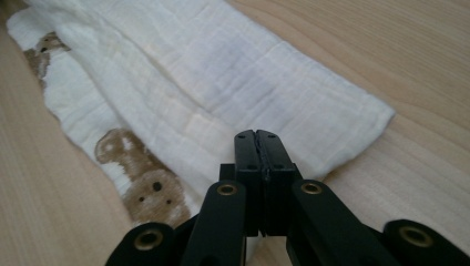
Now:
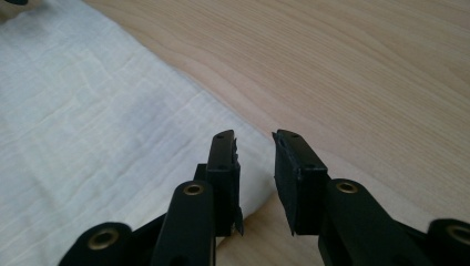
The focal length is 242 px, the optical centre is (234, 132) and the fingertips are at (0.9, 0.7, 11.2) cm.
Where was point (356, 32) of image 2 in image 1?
out of view
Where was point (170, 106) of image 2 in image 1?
[249, 55]
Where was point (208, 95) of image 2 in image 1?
[290, 46]
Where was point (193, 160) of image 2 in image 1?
[278, 108]
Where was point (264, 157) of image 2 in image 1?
[360, 105]
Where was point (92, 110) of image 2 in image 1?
[168, 58]
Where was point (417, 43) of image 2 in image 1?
out of view
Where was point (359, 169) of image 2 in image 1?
[462, 127]
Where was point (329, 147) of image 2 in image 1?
[423, 104]
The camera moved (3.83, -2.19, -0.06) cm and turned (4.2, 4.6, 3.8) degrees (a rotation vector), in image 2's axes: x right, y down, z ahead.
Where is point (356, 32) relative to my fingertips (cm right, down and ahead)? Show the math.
Same point in image 1: out of view, so can't triangulate
Estimated depth ≈ 19.2 cm
Right of the camera = (x − centre x) × depth / focal length = (356 − 234) × 19.2 / 242 = 9.7 cm
Down from the camera = (y − centre y) × depth / focal length = (32 − 132) × 19.2 / 242 = -7.9 cm
Offset = (right, down, depth) − fingertips = (9.7, -7.9, 19.2) − (0.9, 0.7, 11.2) = (8.8, -8.6, 8.0) cm
Is that point where the fingertips would close? no
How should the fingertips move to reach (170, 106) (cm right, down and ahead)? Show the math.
Same point in image 1: (249, 55)
Lens distortion: small
With the camera's turn undone = (249, 55) rotated by (-4.2, -4.6, -3.8) degrees = (225, 74)
Shift in x = 225 − 170 = 55 px
Pixels from centre = 225 − 234 = -9 px
Depth = (focal length × move right − pixels from centre × move ahead) / shift = (242 × 3.83 − (-9) × (-0.06)) / 55 = (926.86 − 0.54) / 55 = 926.32 / 55 = 16.8 cm
Right of the camera = (x − centre x) × depth / focal length = (170 − 234) × 16.8 / 242 = -4.4 cm
Down from the camera = (y − centre y) × depth / focal length = (106 − 132) × 16.8 / 242 = -1.8 cm
Offset = (right, down, depth) − fingertips = (-4.4, -1.8, 16.8) − (0.9, 0.7, 11.2) = (-5.3, -2.5, 5.6) cm
Is that point where the fingertips would close? no
